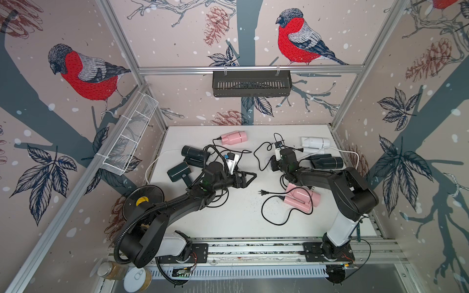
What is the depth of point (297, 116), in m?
1.225
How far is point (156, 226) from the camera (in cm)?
42.9
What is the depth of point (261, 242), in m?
0.782
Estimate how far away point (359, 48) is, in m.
0.885
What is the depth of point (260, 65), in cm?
96.5
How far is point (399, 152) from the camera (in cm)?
72.0
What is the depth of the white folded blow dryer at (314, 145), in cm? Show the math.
Actual size ≈ 16.7 cm
Edge pixels: (300, 145), (329, 145)
Size in pixels = 329 - 300 = 29 px
Focal length ≈ 180 px
Distance from the camera = focal length × actual size / size in pixels = 180 × 16.7 / 29 = 103.7 cm
